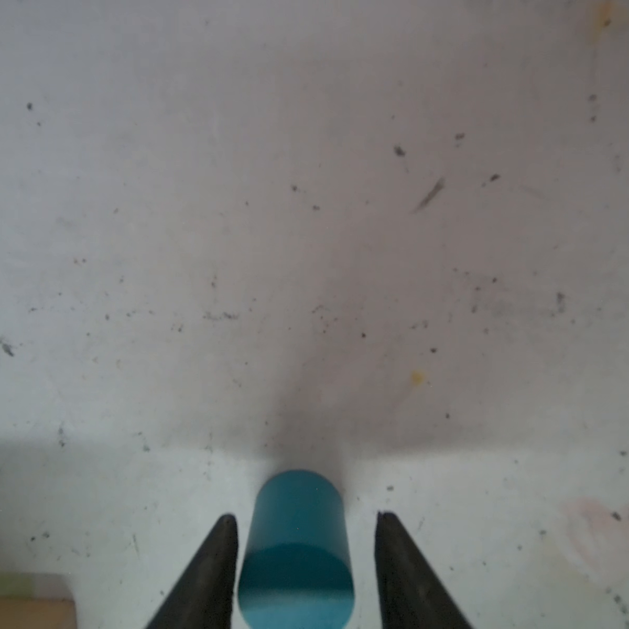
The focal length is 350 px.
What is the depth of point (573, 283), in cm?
10.4
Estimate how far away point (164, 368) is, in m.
0.11
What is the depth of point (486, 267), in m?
0.10
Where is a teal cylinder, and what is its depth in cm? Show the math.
Position in the image: (297, 588)
Endpoints: (246, 549), (348, 549)
Size in the image = 348 - 246 = 102 px
Actual size ≈ 2.6 cm
Distance = focal length · actual size / size in the image = 350 · 2.6 / 102 = 8.9 cm
